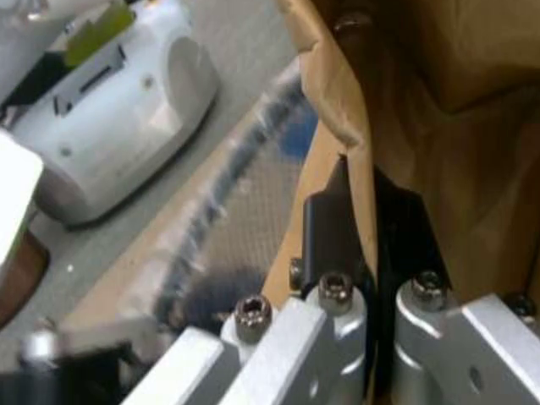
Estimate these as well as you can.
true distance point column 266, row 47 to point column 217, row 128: 12 inches
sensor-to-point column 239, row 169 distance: 8 inches
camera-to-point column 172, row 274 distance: 8 inches
